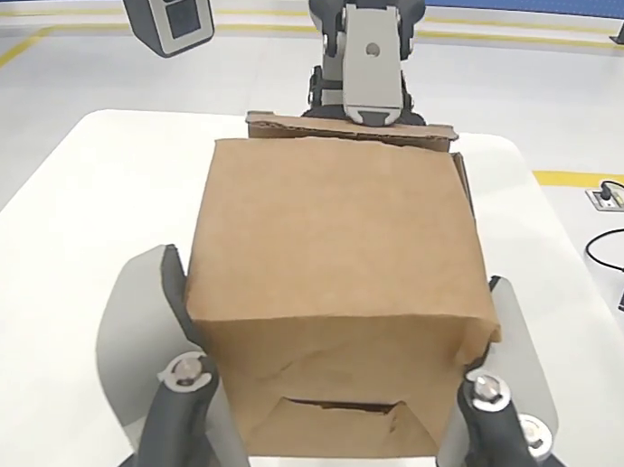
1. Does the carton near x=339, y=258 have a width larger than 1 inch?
Yes.
